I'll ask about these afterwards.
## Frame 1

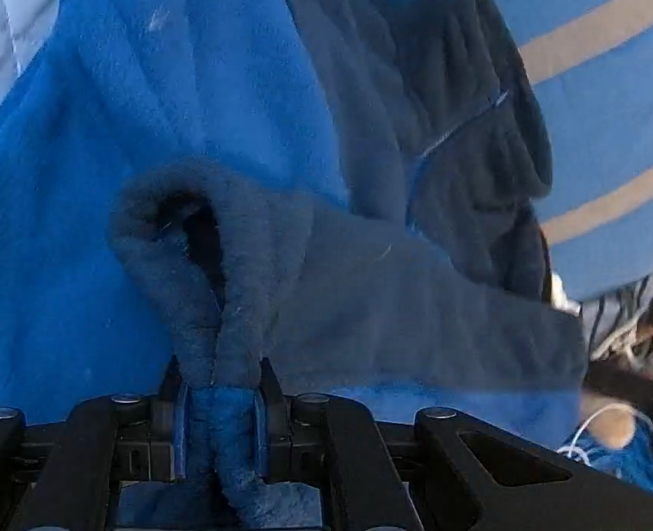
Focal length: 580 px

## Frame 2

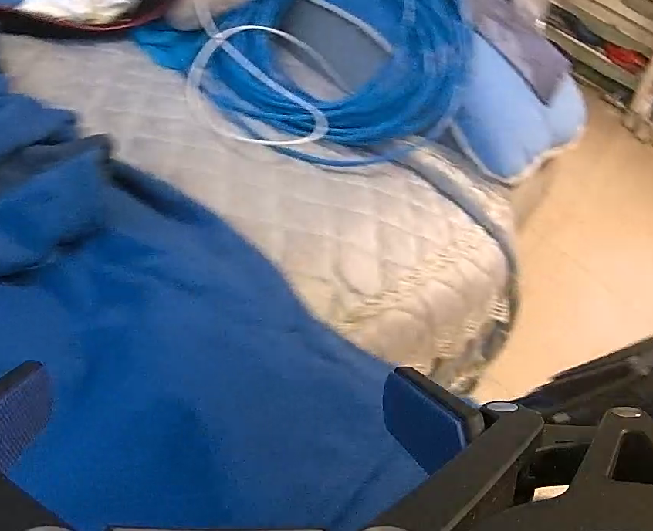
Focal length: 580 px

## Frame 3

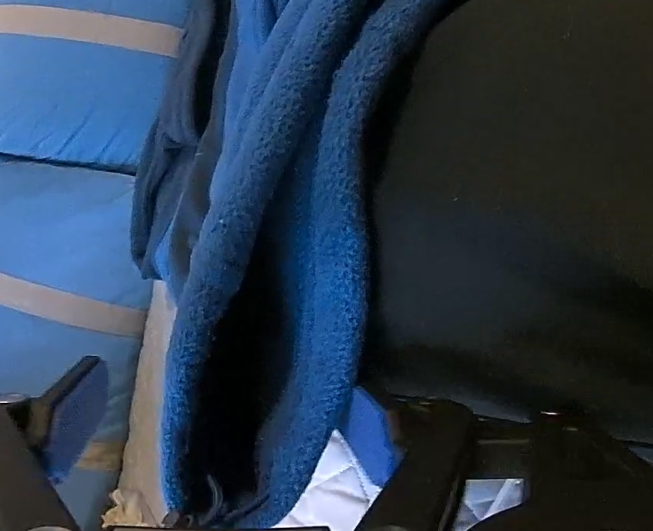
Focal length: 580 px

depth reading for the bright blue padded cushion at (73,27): 68.0 cm.
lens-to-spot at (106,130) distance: 72.7 cm.
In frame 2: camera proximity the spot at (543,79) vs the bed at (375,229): The bed at (375,229).
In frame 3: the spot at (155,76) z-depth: 72.0 cm.
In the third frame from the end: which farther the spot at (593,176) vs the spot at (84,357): The spot at (593,176).
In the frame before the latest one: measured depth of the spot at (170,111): 51.7 cm.
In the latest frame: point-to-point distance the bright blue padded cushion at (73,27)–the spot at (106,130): 15.4 cm.
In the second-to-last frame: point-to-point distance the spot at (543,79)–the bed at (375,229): 34.0 cm.
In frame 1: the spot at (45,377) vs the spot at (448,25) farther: The spot at (448,25).
